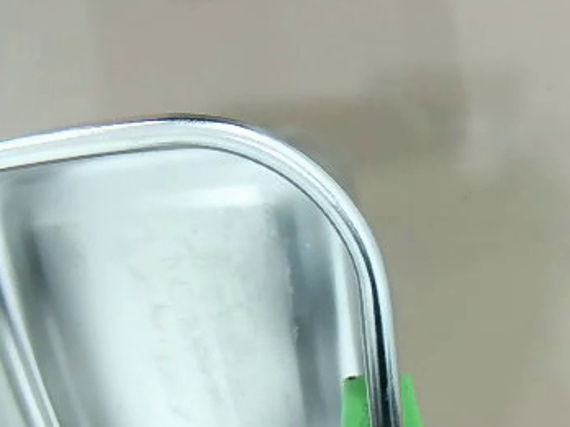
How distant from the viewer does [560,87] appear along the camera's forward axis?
305 mm

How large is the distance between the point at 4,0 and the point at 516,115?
35.4 cm

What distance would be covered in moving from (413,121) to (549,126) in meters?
0.08

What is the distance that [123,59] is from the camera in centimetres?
36.3

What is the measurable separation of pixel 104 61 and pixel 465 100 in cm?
22.5

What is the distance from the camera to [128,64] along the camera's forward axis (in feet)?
1.19

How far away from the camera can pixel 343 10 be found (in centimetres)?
32.8

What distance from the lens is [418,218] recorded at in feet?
1.09

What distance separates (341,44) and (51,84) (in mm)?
195

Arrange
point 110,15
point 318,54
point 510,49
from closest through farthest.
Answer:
point 510,49, point 318,54, point 110,15

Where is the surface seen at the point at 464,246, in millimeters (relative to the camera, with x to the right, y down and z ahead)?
(102, 18, 328)

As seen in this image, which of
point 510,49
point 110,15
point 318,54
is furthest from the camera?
point 110,15

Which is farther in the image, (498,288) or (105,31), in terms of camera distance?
(105,31)

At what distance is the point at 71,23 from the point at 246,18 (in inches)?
4.87

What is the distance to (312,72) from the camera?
337mm

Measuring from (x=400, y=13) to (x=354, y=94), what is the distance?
0.05 m

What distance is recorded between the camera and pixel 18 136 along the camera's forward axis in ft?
1.28

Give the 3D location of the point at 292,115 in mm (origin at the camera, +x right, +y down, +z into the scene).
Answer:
(3, -57, 342)

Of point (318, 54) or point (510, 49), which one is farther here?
point (318, 54)

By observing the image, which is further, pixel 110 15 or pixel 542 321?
pixel 110 15

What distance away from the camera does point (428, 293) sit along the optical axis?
13.22 inches

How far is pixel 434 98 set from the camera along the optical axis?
1.057 ft

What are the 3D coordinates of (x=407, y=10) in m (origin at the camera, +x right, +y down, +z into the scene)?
(0.066, -0.116, 0.320)
